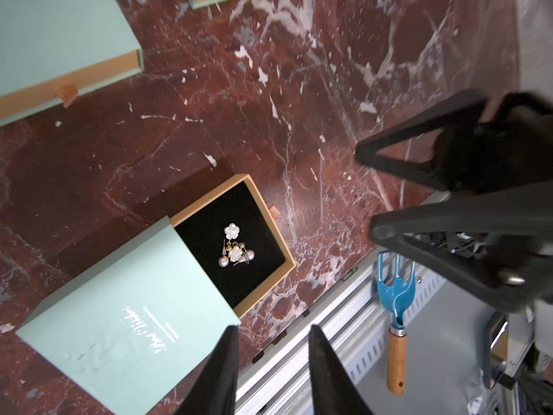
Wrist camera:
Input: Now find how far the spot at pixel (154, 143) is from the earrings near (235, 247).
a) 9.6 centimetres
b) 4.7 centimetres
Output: a
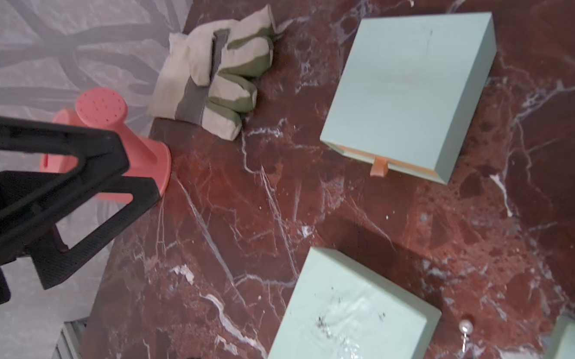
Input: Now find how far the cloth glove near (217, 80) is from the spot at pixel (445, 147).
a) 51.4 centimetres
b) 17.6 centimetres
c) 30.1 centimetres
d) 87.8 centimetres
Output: c
